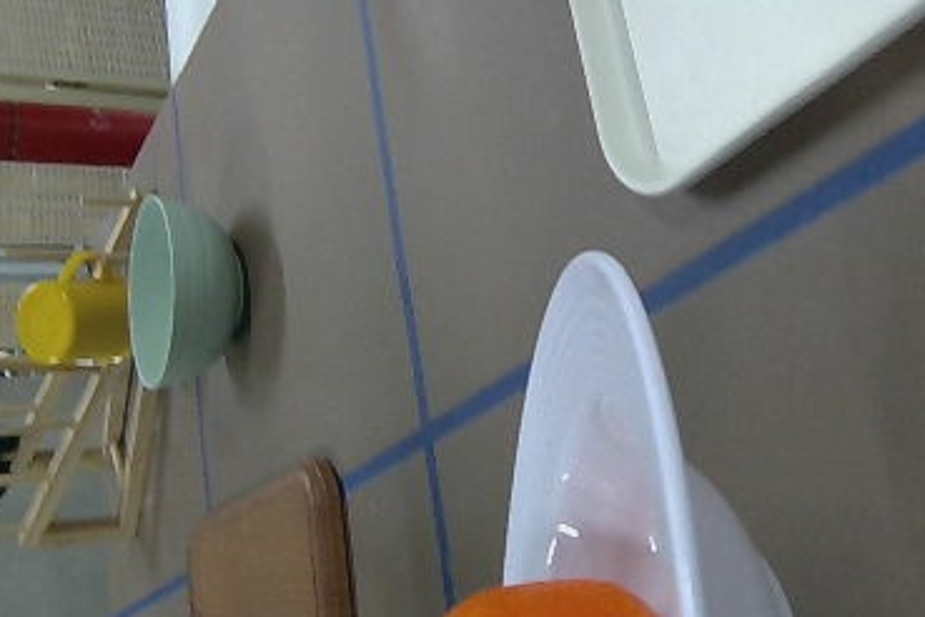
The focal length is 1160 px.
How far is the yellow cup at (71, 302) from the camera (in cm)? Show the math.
Actual size ~ 8.2 cm
Endpoints: (67, 261), (77, 361)
Size in the image = sqrt((77 - 67)**2 + (361 - 261)**2) = 100 px
Depth = focal length * actual size / size in the image = 1160 * 8.2 / 100 = 95.1 cm
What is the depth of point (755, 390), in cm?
36.9
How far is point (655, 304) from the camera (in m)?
0.414
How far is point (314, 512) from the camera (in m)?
0.668
